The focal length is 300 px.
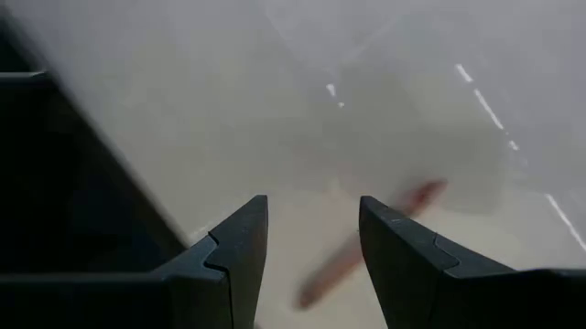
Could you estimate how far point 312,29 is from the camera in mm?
123

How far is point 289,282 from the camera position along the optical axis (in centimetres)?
15.5

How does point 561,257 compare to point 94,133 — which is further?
point 94,133

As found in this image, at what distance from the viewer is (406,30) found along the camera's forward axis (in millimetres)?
115

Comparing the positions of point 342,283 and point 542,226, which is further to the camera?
point 342,283

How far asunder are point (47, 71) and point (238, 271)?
0.569 feet

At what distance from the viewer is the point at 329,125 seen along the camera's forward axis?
0.430ft

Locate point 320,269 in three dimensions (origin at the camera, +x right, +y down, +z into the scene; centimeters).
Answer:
(1.5, 5.3, 14.8)

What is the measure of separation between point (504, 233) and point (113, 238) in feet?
0.668

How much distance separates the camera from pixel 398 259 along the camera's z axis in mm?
77

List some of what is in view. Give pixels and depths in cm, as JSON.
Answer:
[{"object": "brownish crayon", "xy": [340, 264], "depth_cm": 14.5}]

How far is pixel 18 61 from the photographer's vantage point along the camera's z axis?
0.155 metres

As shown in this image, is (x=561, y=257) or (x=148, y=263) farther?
(x=148, y=263)

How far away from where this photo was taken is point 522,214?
12.0 centimetres

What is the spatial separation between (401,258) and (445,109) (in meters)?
0.072

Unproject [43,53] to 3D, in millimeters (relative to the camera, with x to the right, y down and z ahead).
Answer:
(-134, -60, 158)

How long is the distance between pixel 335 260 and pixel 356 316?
33 mm

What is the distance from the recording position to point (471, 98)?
0.115m
